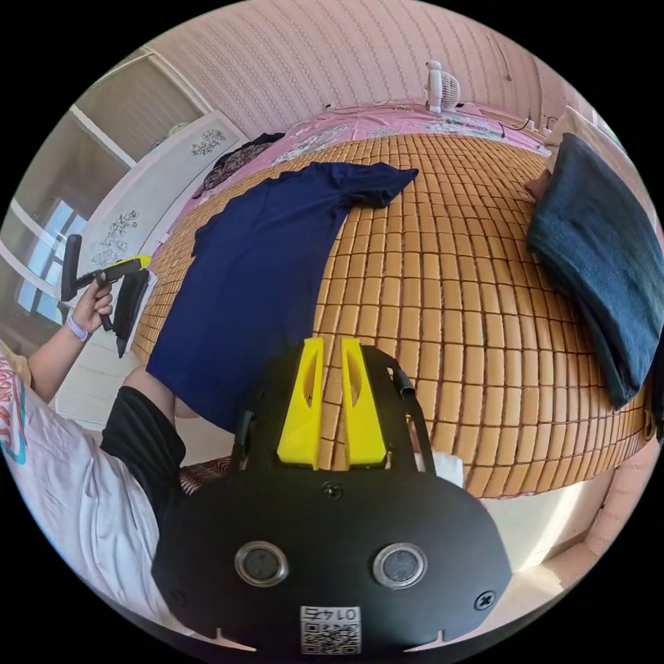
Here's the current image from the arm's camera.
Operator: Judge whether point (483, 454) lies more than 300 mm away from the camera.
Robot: no
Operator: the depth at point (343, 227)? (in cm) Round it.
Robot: around 26 cm
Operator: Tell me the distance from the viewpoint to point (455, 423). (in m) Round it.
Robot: around 0.14 m
